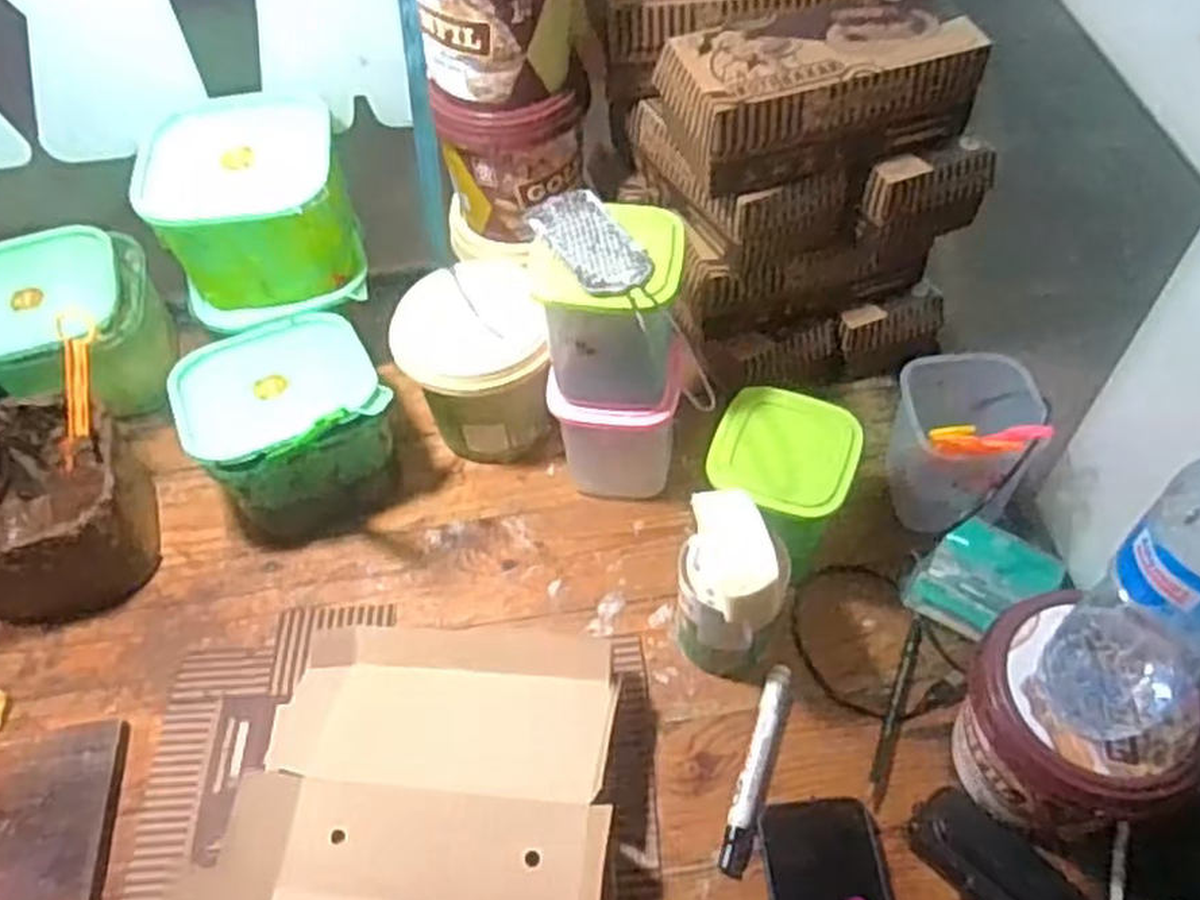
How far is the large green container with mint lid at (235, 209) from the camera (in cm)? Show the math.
Opposite edges: (213, 99), (273, 318)
Physical span across the view ~ 18.7 cm
Span in pixels = sqrt((273 - 213)**2 + (318 - 99)**2) = 227 px
Focal length ~ 920 px
Distance from the camera = focal length * physical span / span in pixels = 920 * 18.7 / 227 = 75.8 cm
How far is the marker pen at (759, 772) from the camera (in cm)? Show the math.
Opposite edges: (782, 666), (729, 877)
Physical span across the view ~ 14.8 cm
Span in pixels = sqrt((782 - 729)**2 + (877 - 666)**2) = 218 px
Distance from the camera = focal length * physical span / span in pixels = 920 * 14.8 / 218 = 62.5 cm
